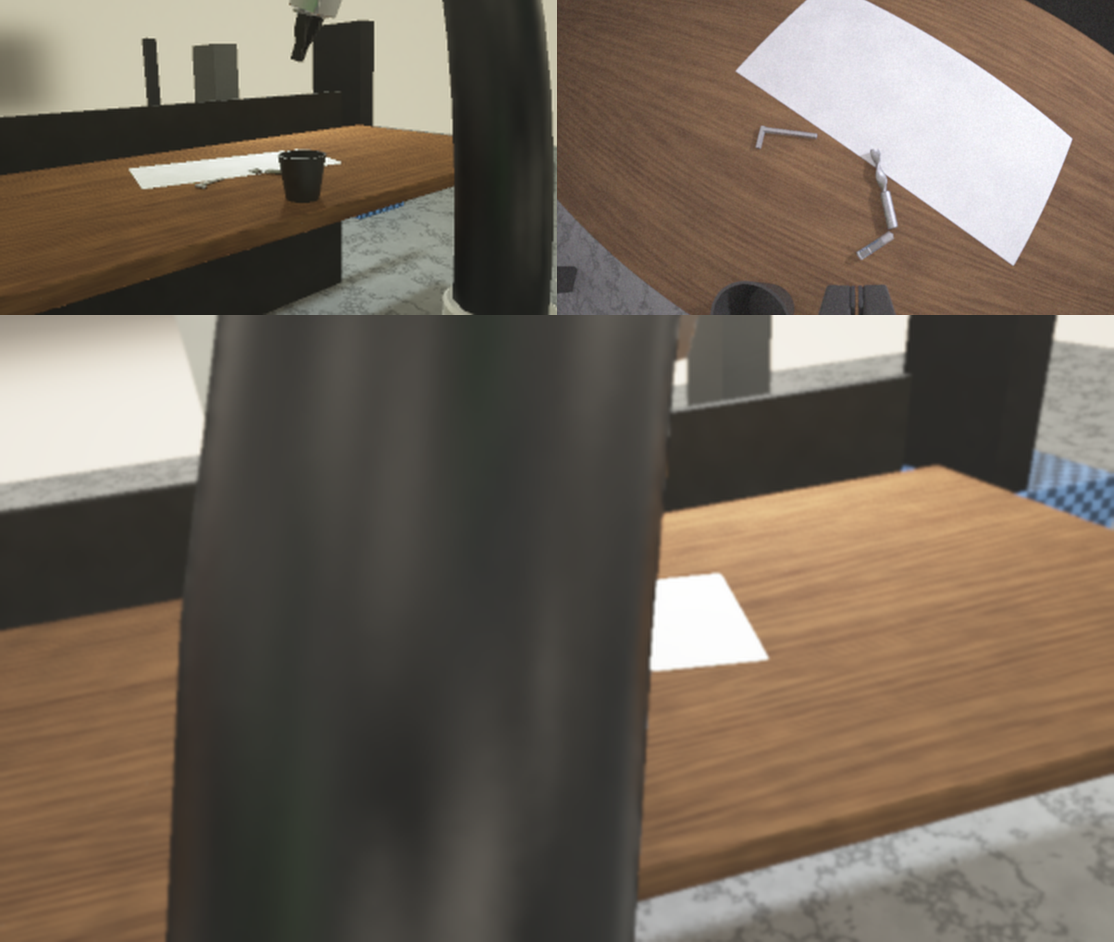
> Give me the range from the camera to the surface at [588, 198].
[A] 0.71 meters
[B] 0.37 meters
B
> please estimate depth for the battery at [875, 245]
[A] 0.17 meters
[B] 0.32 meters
B
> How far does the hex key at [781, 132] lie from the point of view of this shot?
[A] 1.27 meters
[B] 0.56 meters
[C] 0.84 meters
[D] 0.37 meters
D
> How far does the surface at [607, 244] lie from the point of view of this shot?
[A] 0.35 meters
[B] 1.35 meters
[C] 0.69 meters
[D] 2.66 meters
A
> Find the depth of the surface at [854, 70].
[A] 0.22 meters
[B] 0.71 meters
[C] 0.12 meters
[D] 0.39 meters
D
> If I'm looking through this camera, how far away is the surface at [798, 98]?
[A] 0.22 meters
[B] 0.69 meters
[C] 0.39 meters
C
